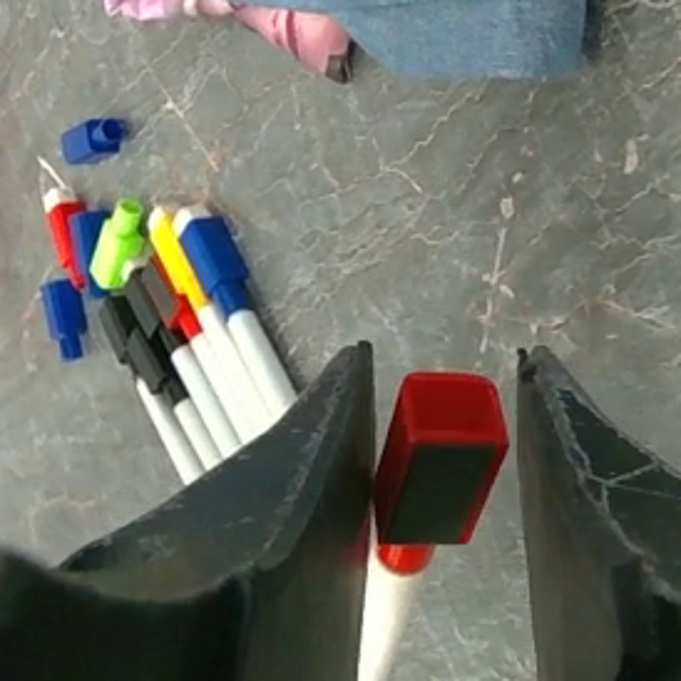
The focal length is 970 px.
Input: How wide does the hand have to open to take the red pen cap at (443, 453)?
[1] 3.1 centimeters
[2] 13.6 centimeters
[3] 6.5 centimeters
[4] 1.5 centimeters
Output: [4]
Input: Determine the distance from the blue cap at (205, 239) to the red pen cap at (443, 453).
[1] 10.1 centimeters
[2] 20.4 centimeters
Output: [2]
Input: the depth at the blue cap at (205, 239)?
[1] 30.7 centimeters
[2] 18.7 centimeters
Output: [1]
